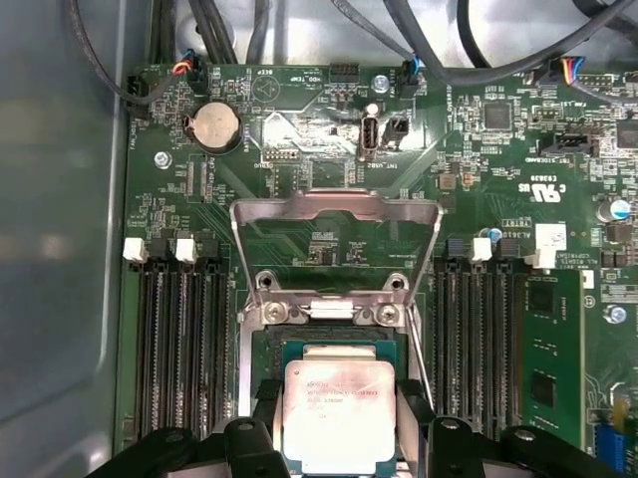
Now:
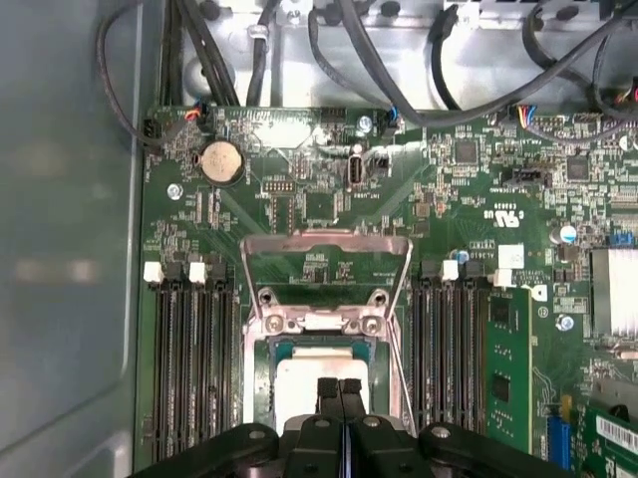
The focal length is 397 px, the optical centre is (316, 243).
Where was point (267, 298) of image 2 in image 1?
[267, 282]
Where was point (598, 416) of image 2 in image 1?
out of view
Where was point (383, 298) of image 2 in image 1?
[401, 283]
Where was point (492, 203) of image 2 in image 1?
[529, 175]
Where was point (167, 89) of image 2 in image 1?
[158, 49]
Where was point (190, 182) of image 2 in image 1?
[181, 150]
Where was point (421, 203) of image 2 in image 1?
[445, 174]
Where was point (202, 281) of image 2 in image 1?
[191, 260]
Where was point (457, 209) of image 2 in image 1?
[487, 182]
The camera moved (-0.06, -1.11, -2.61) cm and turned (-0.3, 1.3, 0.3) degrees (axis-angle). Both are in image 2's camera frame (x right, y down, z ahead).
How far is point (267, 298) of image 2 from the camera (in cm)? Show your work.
Same point in image 1: (267, 282)
Lens distortion: small
Without the rotation = (267, 282) rotated by (0.3, -1.3, -0.3) degrees = (258, 280)
Shift in y = 280 - 298 = -18 px
Pixels from centre = 280 - 243 = 37 px
Depth = (focal length * move down - pixels from centre * move ahead) / shift = (397 * (-1.11) - 37 * (-2.61)) / (-18) = (-440.67 - (-96.57)) / (-18) = -344.1 / (-18) = 19.1 cm
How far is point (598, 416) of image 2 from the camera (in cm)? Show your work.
Same point in image 1: out of view, so can't triangulate
Estimated depth ~ 16.4 cm
